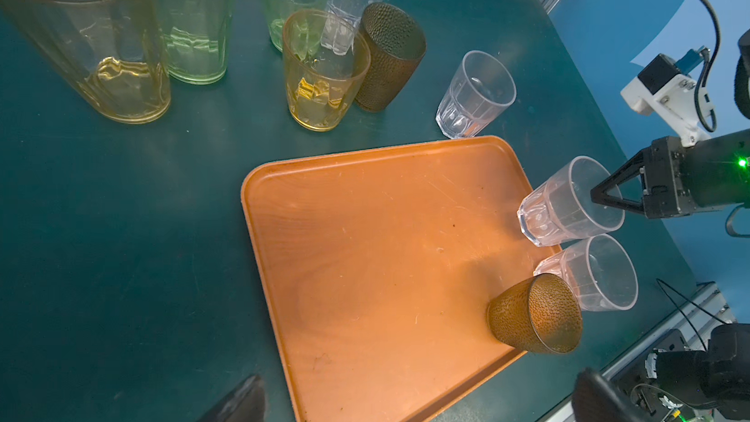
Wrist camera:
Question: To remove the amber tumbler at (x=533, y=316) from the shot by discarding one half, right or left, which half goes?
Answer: Right.

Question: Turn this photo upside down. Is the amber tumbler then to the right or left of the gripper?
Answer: Left.

